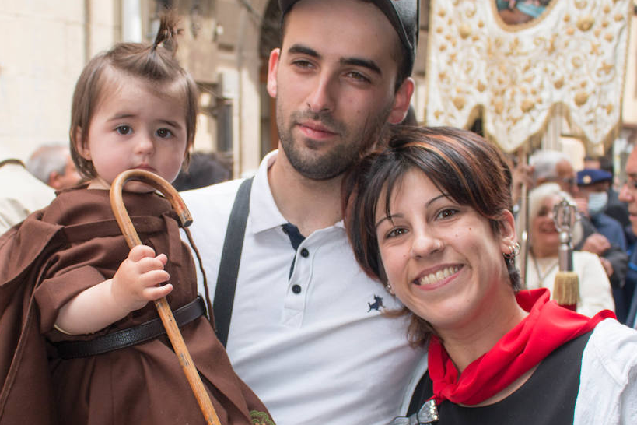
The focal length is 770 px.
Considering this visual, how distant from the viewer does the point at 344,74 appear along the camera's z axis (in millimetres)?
1974

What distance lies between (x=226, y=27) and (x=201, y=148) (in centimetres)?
130

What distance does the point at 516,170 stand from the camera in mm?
3946

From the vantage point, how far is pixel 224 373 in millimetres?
1625

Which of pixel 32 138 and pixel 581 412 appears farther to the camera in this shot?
pixel 32 138

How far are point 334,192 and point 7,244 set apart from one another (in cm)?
82

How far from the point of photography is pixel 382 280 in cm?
186

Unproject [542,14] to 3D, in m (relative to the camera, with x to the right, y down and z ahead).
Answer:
(1.08, -0.96, 3.87)

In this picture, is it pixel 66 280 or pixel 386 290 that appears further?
pixel 386 290

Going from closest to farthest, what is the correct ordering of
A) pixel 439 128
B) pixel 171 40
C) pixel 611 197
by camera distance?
pixel 439 128 < pixel 171 40 < pixel 611 197

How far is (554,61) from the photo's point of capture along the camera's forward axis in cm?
377

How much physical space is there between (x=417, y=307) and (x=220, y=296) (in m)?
0.50

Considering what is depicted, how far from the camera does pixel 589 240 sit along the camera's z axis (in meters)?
5.27

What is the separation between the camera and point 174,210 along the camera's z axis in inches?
70.4

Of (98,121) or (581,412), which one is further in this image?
(98,121)

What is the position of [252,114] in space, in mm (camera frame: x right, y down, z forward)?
(-697, -1026, 8069)

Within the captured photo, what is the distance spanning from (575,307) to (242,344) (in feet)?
5.67

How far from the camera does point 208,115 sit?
7.60 meters

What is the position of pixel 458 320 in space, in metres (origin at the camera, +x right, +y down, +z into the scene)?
(0.29, 0.23, 1.62)

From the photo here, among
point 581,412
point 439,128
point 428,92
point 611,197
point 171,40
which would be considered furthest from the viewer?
point 611,197

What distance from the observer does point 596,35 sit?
3638mm

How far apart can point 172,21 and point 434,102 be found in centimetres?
246

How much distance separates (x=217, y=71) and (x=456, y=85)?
3942mm
